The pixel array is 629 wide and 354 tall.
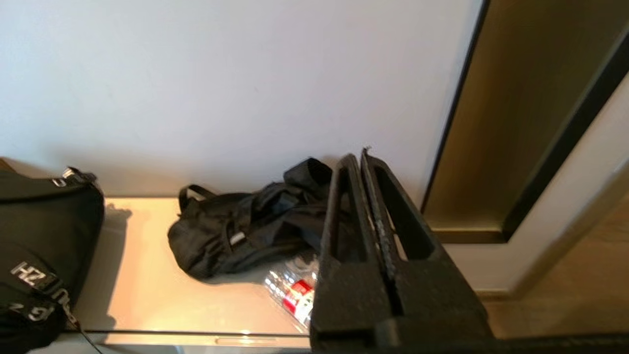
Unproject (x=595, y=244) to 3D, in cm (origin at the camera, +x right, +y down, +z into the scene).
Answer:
(125.5, 28.3, 141.0)

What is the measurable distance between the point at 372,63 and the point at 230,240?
427 millimetres

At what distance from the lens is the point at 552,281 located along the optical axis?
4.325 ft

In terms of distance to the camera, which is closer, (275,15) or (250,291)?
(275,15)

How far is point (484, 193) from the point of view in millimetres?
792

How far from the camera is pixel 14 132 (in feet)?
2.317

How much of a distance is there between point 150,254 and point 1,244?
0.256 meters

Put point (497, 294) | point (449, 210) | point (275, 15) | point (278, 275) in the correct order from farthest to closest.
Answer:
point (497, 294), point (449, 210), point (278, 275), point (275, 15)

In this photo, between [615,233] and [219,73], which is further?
[615,233]

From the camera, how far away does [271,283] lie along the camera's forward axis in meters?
0.613

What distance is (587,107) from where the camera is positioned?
0.583m

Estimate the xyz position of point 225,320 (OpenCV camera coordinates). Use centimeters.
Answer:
(-18.0, 27.6, 62.4)

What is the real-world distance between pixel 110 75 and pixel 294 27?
365 millimetres

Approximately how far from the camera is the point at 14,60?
57.6 centimetres

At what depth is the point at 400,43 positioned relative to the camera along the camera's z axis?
520 millimetres

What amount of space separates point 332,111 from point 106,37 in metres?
0.417

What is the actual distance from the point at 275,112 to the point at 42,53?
43.0 cm

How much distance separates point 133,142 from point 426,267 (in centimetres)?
77.8

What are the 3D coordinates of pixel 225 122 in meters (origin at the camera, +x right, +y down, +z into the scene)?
(-0.190, -0.122, 0.656)

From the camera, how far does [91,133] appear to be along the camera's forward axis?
70.0 cm

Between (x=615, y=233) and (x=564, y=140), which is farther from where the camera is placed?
(x=615, y=233)

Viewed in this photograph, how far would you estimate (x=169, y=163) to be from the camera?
75.4 cm

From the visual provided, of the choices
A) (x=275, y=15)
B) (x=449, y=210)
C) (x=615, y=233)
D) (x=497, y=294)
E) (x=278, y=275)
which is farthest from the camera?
(x=615, y=233)
